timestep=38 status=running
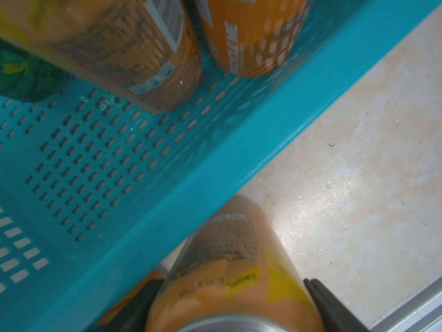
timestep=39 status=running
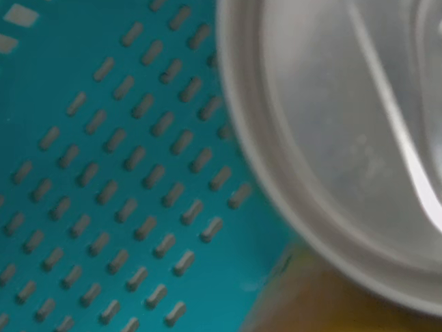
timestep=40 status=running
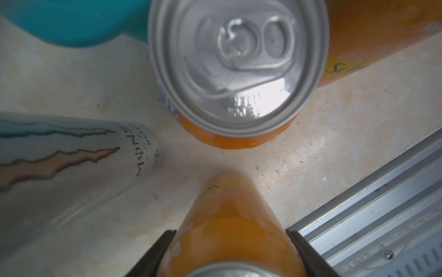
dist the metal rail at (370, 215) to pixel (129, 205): 268 mm
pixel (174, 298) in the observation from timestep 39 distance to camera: 175 mm
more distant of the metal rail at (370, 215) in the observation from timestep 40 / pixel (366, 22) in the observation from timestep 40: the metal rail at (370, 215) in the observation from timestep 40
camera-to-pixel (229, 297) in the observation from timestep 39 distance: 170 mm
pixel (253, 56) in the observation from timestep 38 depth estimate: 107 mm
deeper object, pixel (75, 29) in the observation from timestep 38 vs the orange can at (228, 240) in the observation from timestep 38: the orange can at (228, 240) in the observation from timestep 38
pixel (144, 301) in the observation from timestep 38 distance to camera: 74 mm
